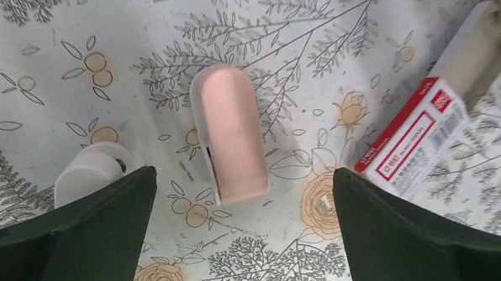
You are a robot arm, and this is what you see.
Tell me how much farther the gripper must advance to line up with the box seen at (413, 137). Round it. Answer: ~0.03 m
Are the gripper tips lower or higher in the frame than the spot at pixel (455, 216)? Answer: higher
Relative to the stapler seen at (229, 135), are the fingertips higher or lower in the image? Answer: lower
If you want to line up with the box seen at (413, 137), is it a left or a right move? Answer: right
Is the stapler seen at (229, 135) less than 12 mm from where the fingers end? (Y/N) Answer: N
